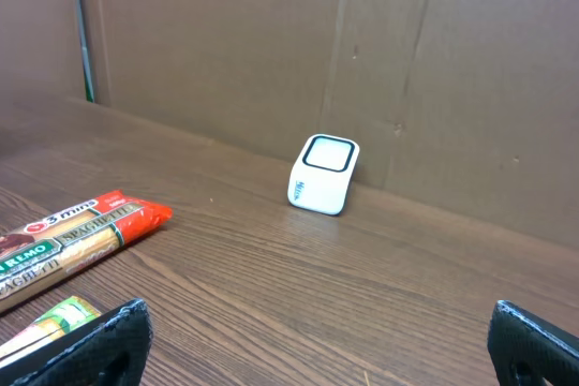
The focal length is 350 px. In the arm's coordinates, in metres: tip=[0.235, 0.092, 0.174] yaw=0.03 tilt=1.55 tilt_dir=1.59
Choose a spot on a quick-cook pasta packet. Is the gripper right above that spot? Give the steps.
Quick-cook pasta packet: at (36, 255)
Spot straight below the gripper: below the image
Gap right in the image ≈ -0.243 m
Gap up in the image ≈ 0.191 m
Image right, in the arm's axes = (cos(yaw), sin(yaw)) = (cos(0.03), sin(0.03)) = (1.000, 0.030)
Image up, in the arm's axes = (-sin(yaw), cos(yaw)) = (-0.030, 1.000)
Move = gap right * image right + gap up * image up = -0.243 * (1.000, 0.030) + 0.191 * (-0.030, 1.000) = (-0.249, 0.184) m
Goal = tip + move = (0.235, 0.092) + (-0.249, 0.184) = (-0.014, 0.276) m
Distance to move = sqrt((-0.249)^2 + 0.184^2) = 0.310 m
Lined up (within 0.02 m)? 0.310 >= 0.02, so no
